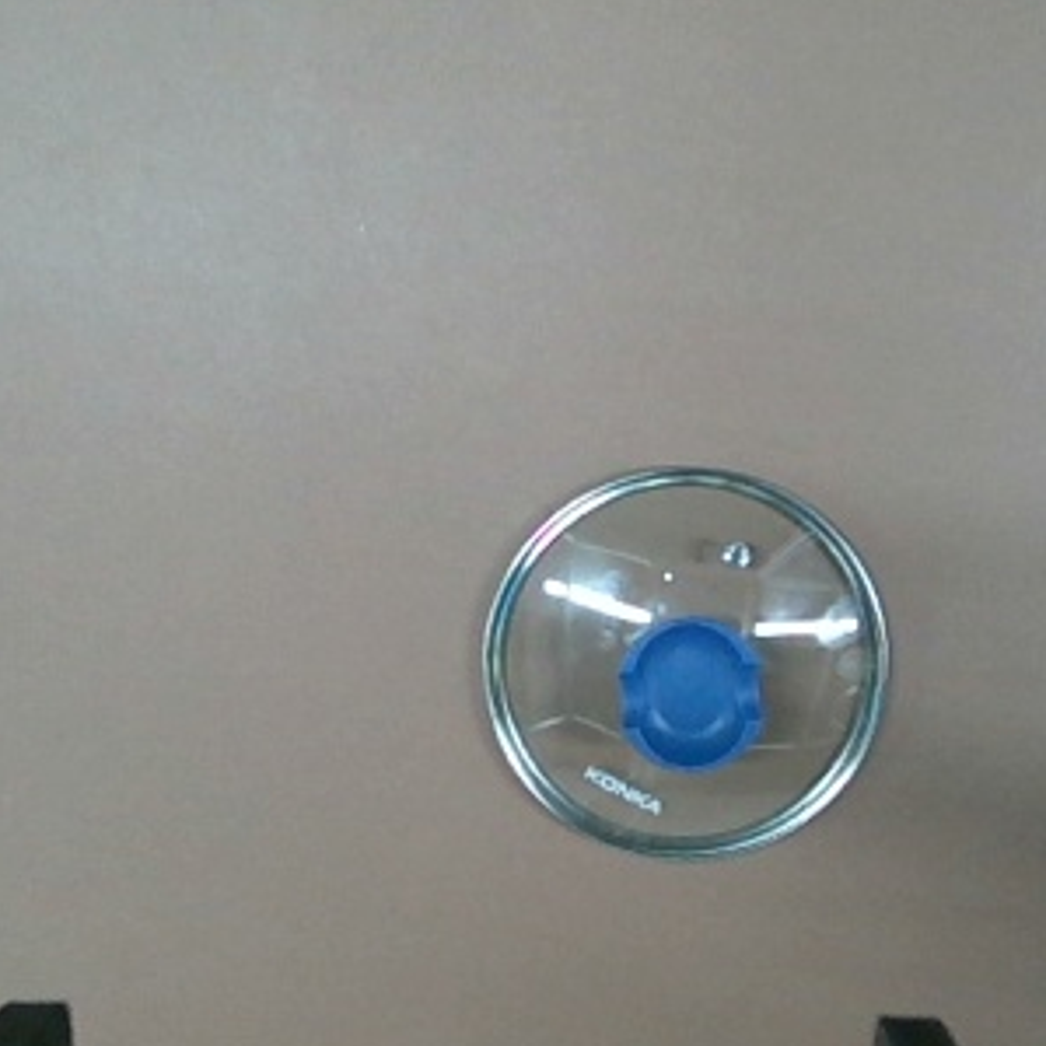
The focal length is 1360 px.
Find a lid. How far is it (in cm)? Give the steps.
Position in the image: (683, 627)
Edges: (488, 662), (886, 662)
Span in the image = 886 − 488 = 398 px
Actual span ≈ 17.2 cm
Depth = focal length × actual span ÷ span in the image = 1360 × 17.2 ÷ 398 = 58.8 cm
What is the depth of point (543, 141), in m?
0.559
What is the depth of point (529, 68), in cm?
55.5
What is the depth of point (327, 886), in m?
0.608
